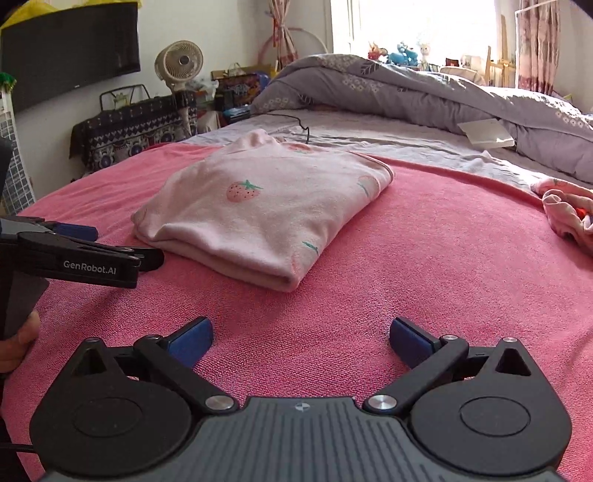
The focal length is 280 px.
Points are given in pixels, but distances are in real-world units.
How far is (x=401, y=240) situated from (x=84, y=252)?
0.761ft

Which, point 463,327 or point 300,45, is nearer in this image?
point 463,327

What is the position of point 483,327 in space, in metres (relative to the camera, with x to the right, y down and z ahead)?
(0.112, 0.045, 0.142)

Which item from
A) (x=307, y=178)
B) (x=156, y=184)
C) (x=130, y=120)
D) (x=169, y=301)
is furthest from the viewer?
(x=130, y=120)

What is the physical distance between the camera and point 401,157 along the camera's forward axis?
0.467m

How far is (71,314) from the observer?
0.149 meters

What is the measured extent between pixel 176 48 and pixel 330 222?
1.536 meters

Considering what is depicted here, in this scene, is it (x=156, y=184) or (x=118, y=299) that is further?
(x=156, y=184)

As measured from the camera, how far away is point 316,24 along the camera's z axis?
5.974 feet

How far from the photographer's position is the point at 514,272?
7.32 inches

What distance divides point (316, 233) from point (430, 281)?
87 mm

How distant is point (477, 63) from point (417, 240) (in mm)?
2443

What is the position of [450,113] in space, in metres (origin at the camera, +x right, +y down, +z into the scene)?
(0.459, -0.442, 0.688)

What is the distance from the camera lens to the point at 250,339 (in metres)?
0.144

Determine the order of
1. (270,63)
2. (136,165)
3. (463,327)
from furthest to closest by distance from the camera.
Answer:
(270,63) → (136,165) → (463,327)

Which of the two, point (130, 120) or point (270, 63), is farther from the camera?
point (270, 63)

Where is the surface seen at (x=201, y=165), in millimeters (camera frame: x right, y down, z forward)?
(-107, -94, 268)

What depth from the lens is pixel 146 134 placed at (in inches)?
49.02

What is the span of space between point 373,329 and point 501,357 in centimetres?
8.3

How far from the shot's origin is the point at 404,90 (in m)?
0.745

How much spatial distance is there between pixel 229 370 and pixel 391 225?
0.188 metres

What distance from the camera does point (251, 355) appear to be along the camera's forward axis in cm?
13.6

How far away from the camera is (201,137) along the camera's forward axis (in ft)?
2.087
